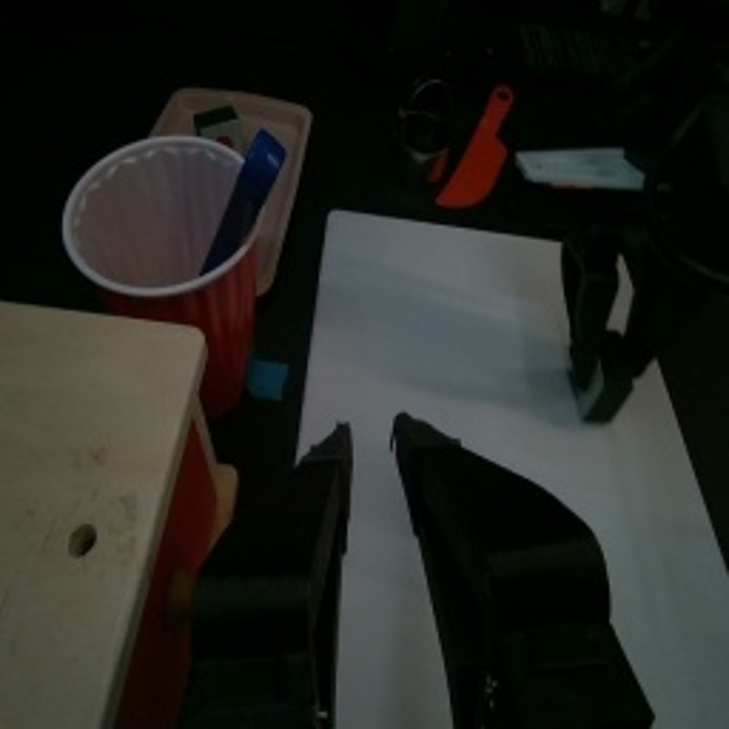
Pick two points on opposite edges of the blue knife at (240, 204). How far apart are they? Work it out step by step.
Actual size ≈ 1.3 cm
Endpoints: (228, 199), (257, 211)
Size in pixels = √((257 - 228)² + (211 - 199)²) = 31 px
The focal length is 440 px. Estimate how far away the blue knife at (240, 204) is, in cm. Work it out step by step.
Depth = focal length · actual size / size in pixels = 440 · 1.3 / 31 = 18.5 cm
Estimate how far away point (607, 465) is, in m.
0.30
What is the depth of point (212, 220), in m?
0.28
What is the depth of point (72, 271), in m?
0.36
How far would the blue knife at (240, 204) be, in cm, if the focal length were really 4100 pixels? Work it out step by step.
Depth = focal length · actual size / size in pixels = 4100 · 1.3 / 31 = 171.9 cm
